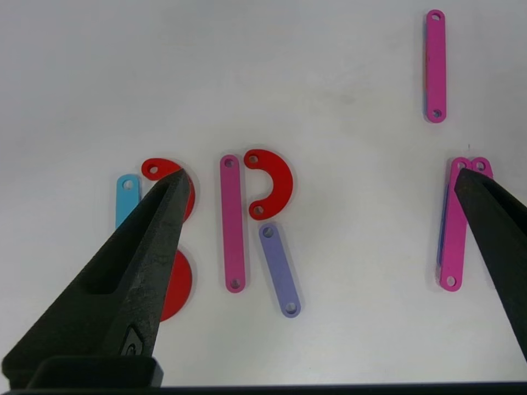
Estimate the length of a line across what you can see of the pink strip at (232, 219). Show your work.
Real size ~ 13.0 cm
Opposite edges: (229, 154), (236, 292)
Size in the image = sqrt((236 - 229)**2 + (292 - 154)**2) = 138 px
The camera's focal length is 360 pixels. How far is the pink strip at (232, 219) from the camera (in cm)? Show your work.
Depth = focal length * real size / size in the image = 360 * 13.0 / 138 = 33.9 cm
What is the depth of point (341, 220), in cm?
34.2
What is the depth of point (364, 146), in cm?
35.9
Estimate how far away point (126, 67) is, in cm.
36.4
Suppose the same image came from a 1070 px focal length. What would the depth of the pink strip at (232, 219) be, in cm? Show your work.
Depth = focal length * real size / size in the image = 1070 * 13.0 / 138 = 100.8 cm
